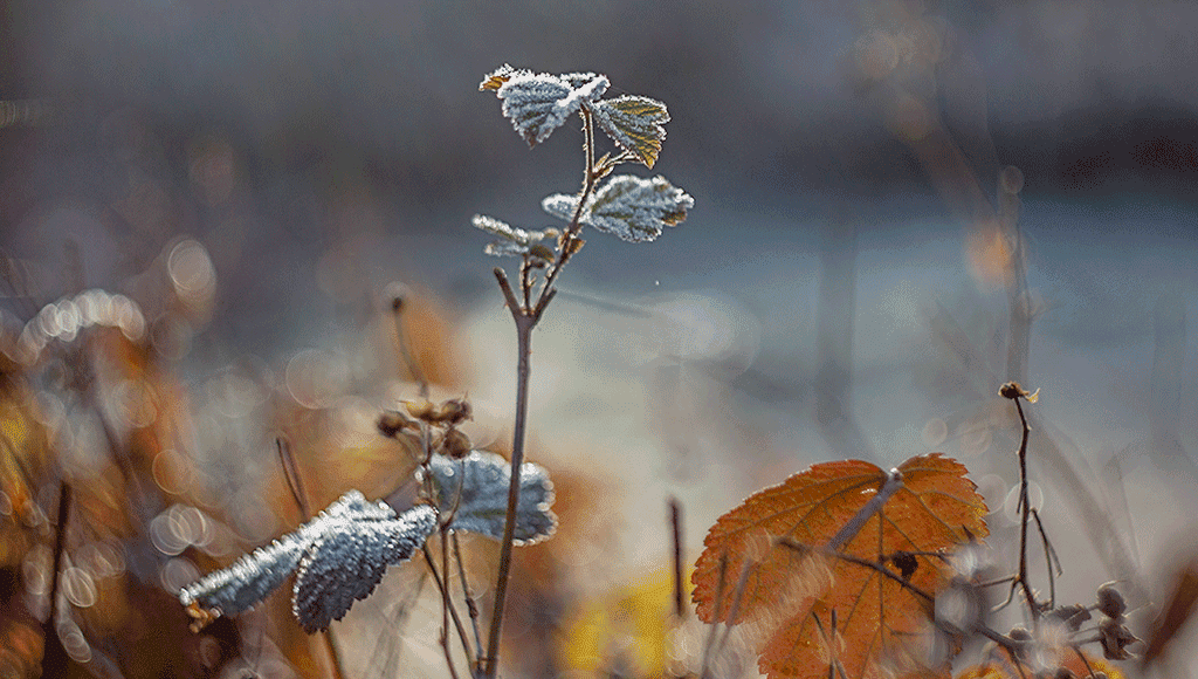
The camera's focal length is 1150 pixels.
The actual length of the dried bud cluster at (433, 420) is close to 2 centimeters.
